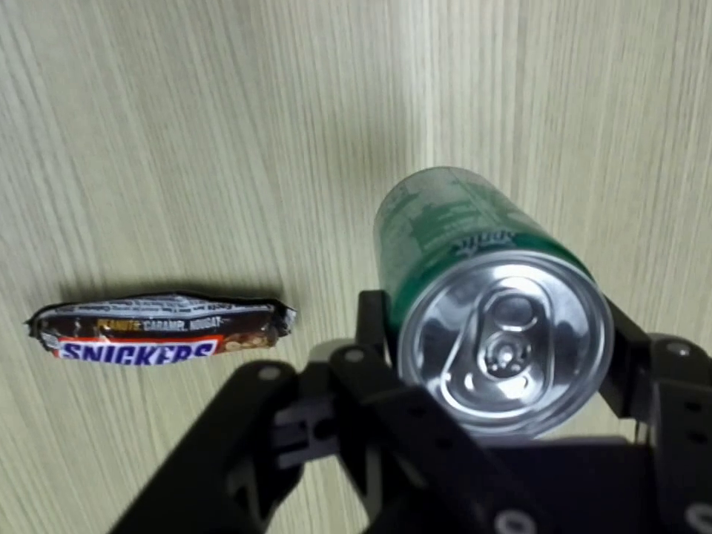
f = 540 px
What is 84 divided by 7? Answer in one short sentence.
84 divided by 7 is 12.
How wide must the gripper open to fit around the dark wrapper at pixel (161, 331)? No need to be exact.
A grasp on the dark wrapper at pixel (161, 331) requires a jaw opening of about 37 mm.
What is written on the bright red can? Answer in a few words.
The can is green, not red.
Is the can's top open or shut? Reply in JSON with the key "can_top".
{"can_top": "shut"}
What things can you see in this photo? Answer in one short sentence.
A snack bar in a wrapper, a drink can and a black gripper are in view over a pale wood-grain surface.
